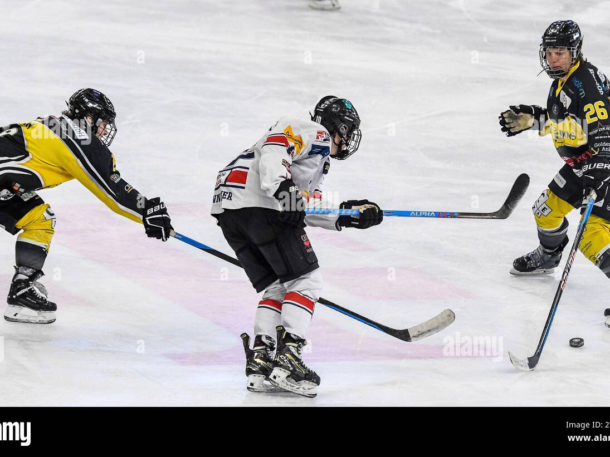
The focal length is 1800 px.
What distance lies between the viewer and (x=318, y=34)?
787 inches

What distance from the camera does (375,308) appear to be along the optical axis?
9.81 m

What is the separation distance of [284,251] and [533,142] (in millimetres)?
8335

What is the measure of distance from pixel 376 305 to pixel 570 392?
2.32 metres

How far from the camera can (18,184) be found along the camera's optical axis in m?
8.66

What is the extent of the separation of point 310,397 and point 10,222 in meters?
2.36

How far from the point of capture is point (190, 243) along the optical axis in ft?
29.6

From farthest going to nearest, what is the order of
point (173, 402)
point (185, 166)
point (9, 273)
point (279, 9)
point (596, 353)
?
point (279, 9) → point (185, 166) → point (9, 273) → point (596, 353) → point (173, 402)

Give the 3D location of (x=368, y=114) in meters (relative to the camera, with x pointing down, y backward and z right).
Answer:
(-1.05, -16.47, 0.58)

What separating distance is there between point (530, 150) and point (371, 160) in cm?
154

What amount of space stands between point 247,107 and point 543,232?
233 inches

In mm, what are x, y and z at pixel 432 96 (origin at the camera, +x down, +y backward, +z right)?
(-1269, -17279, 1226)

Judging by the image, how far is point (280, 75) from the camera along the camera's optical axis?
58.5 ft

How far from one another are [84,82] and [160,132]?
6.63 feet

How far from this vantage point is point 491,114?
16606 millimetres

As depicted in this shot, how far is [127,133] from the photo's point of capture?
1499cm

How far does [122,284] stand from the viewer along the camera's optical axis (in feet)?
33.7

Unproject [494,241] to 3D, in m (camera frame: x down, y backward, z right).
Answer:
(0.09, -12.01, 1.27)

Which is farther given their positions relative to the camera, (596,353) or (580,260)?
(580,260)

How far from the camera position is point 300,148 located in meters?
7.61

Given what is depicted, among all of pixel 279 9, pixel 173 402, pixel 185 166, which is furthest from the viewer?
pixel 279 9

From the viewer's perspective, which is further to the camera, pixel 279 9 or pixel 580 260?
pixel 279 9

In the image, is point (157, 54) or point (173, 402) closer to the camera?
point (173, 402)
